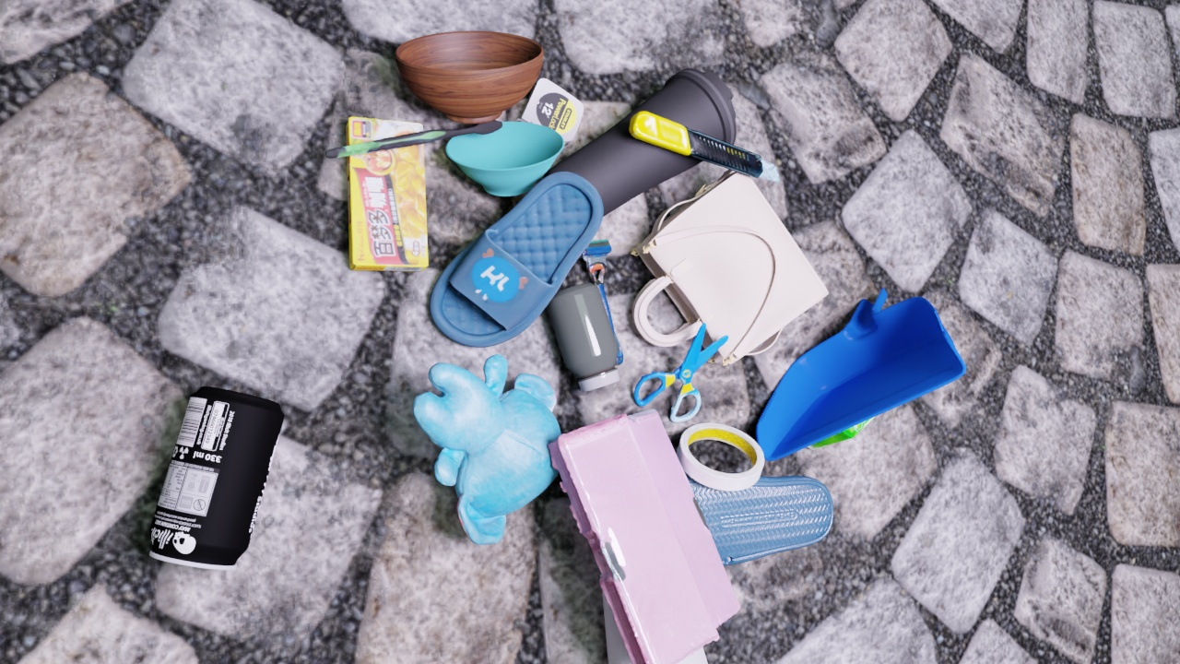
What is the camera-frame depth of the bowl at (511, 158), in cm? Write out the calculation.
Edges: (461, 170), (564, 141)
Physical size parallel to the image plane ≈ 11.1 cm
Size in the image = √((564 - 461)² + (170 - 141)²) = 107 px
Focal length ≈ 850 px
Distance from the camera = focal length × physical size / size in the image = 850 × 11.1 / 107 = 88.2 cm
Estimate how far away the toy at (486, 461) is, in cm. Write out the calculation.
Edges: (490, 356), (490, 544)
Physical size parallel to the image plane ≈ 18.2 cm
Size in the image = 544 - 356 = 188 px
Distance from the camera = focal length × physical size / size in the image = 850 × 18.2 / 188 = 82.3 cm
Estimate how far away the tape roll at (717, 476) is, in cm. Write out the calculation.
Edges: (677, 454), (764, 454)
Physical size parallel to the image plane ≈ 9.5 cm
Size in the image = 764 - 677 = 87 px
Distance from the camera = focal length × physical size / size in the image = 850 × 9.5 / 87 = 92.8 cm
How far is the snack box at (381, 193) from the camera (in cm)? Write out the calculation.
Edges: (383, 119), (389, 270)
Physical size parallel to the image plane ≈ 15.2 cm
Size in the image = √((389 - 383)² + (270 - 119)²) = 151 px
Distance from the camera = focal length × physical size / size in the image = 850 × 15.2 / 151 = 85.6 cm
